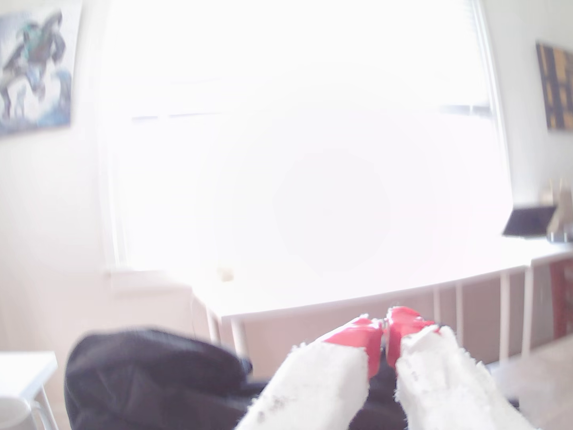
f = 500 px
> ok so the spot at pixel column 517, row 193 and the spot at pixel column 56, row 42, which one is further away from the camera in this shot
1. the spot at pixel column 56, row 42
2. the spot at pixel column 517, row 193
2
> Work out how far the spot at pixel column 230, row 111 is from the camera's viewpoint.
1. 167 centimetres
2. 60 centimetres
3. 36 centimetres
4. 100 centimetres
1
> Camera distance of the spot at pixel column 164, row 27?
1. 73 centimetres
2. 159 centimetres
2
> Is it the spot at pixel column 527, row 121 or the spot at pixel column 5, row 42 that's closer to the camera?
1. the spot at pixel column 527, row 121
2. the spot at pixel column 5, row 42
2
